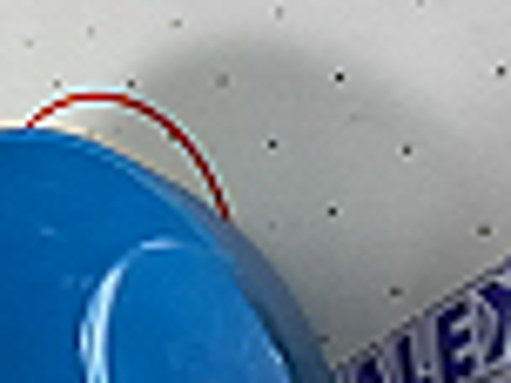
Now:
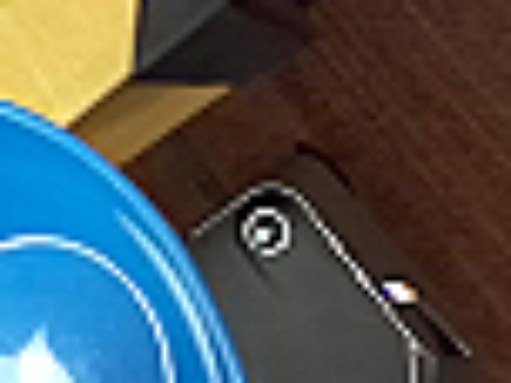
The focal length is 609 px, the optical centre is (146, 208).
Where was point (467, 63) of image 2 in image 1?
out of view
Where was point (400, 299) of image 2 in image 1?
out of view
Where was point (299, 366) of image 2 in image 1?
out of view
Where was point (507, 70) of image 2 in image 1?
out of view
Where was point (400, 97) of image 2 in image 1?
out of view
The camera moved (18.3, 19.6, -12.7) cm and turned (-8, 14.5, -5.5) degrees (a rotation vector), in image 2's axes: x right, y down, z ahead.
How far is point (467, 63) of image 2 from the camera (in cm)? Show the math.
Match in image 1: out of view, so can't triangulate
Depth by eye ~ 84.5 cm
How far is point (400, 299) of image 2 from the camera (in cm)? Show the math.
Match in image 1: out of view, so can't triangulate
Depth by eye ~ 69.1 cm
